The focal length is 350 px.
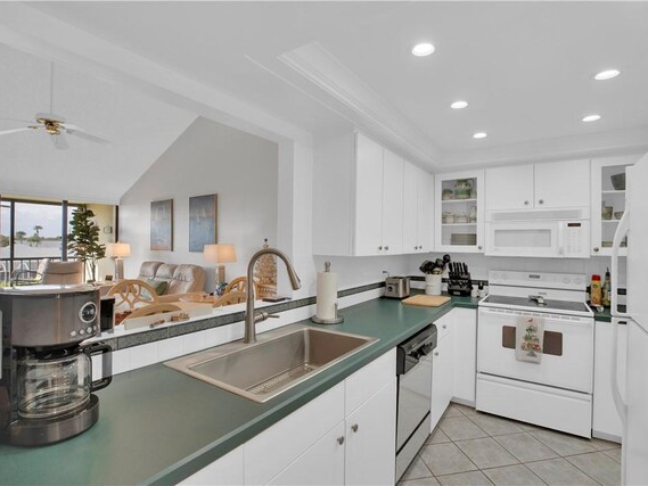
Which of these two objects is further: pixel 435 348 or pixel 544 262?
pixel 544 262

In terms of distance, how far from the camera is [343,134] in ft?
7.34

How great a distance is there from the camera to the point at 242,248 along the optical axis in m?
4.74

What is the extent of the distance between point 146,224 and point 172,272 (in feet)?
5.12

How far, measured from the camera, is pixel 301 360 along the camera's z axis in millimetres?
2015

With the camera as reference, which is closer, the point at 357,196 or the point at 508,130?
the point at 357,196

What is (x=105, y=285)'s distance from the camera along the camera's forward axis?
17.1ft

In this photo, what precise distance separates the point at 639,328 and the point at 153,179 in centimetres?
691

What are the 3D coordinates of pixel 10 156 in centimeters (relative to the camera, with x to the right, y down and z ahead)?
(-469, -130, 523)

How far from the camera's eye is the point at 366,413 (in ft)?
5.24

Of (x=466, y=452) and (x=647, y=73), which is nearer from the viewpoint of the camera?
(x=647, y=73)

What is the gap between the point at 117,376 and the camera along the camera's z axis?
4.38 feet

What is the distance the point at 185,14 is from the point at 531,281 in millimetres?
3309

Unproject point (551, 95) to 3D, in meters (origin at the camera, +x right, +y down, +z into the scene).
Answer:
(1.32, -0.86, 2.03)

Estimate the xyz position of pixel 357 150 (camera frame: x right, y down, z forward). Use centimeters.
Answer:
(21, -58, 219)

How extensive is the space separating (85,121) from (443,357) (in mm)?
5558

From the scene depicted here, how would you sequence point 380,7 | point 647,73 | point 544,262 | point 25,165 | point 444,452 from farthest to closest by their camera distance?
point 25,165 > point 544,262 > point 444,452 > point 647,73 > point 380,7

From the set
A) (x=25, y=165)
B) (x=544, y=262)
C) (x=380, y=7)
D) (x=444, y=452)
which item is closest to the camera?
(x=380, y=7)

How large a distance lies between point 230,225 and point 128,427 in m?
4.08

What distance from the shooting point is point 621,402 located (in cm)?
126

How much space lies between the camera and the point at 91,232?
654cm

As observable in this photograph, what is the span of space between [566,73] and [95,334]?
2.33 m

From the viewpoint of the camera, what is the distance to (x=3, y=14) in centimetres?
109
